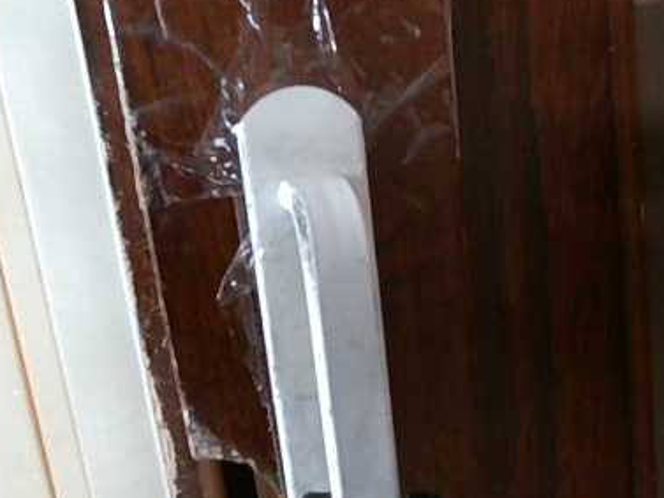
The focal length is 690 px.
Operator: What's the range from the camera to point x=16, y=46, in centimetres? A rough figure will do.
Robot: 24 centimetres
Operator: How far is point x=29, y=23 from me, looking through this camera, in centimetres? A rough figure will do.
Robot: 24 centimetres
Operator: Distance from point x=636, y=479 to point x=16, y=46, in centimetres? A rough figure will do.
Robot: 31 centimetres
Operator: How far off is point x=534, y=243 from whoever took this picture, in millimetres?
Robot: 273 millimetres
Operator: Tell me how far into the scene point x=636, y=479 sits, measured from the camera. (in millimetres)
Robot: 298 millimetres
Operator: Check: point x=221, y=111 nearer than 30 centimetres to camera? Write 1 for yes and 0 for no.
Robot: 1
